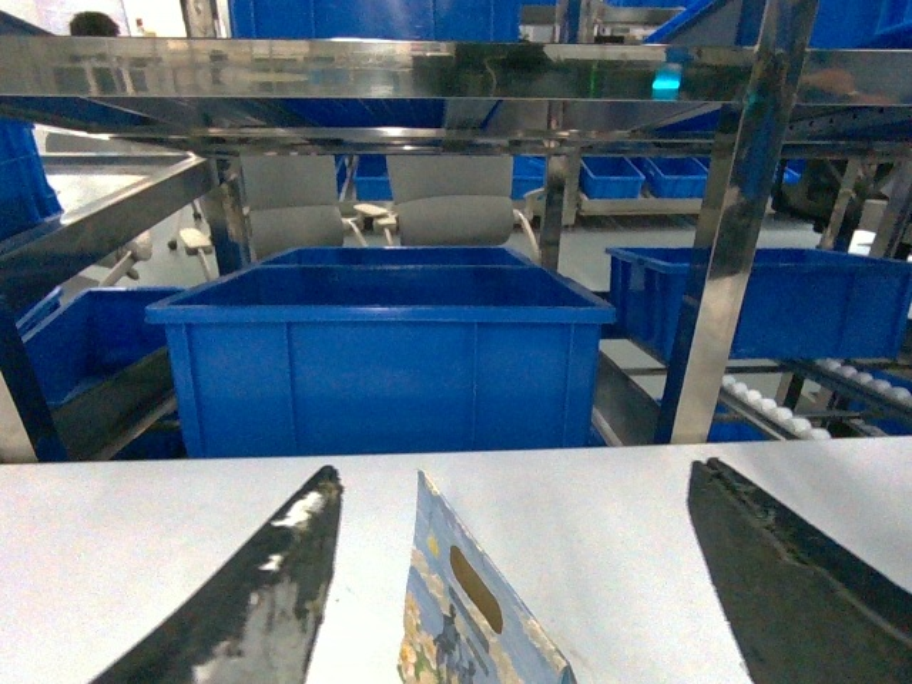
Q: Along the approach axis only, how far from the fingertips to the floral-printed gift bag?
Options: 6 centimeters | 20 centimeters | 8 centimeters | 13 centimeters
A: 8 centimeters
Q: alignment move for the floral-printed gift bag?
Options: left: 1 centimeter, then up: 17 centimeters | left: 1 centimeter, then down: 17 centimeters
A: left: 1 centimeter, then down: 17 centimeters
